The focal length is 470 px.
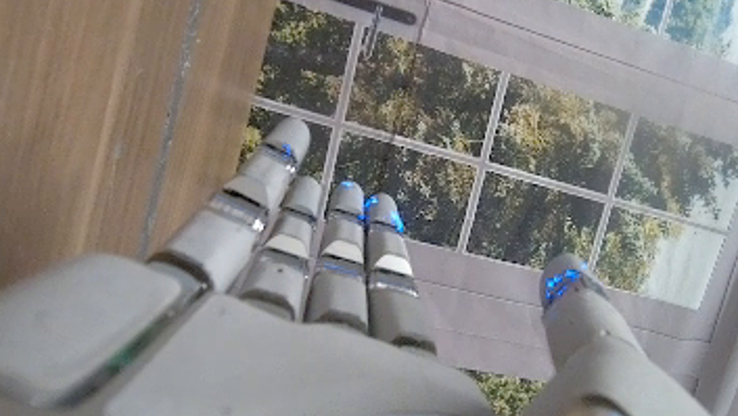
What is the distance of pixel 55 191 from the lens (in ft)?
0.72

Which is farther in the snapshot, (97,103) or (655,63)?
(655,63)

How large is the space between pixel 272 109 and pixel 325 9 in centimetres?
12.9

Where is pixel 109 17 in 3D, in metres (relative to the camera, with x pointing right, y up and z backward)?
(-0.116, 0.080, -0.227)

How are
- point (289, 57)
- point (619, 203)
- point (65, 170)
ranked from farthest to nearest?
1. point (619, 203)
2. point (289, 57)
3. point (65, 170)

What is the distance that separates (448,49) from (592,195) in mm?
277

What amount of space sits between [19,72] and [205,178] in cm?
28.4

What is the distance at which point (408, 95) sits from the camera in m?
0.60

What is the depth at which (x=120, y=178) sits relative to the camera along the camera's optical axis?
0.28 metres

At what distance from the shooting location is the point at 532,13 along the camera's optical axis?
592 mm

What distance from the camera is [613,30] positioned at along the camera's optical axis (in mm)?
599

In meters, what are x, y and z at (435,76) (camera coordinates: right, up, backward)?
(0.089, 0.156, -0.598)

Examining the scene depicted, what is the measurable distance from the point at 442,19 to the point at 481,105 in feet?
0.37

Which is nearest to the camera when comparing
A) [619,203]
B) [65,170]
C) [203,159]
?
[65,170]

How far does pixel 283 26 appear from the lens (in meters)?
0.58

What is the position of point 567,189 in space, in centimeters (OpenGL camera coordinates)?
(28.0, 2.4, -63.0)

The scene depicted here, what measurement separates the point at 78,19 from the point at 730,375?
0.89 meters

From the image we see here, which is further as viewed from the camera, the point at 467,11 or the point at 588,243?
the point at 588,243

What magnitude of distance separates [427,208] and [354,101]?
0.522 ft

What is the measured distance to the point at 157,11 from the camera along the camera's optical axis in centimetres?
27.2

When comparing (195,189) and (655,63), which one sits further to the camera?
(655,63)

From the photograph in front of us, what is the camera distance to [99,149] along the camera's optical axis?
0.25 metres

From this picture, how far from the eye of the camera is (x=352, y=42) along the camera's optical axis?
587 millimetres
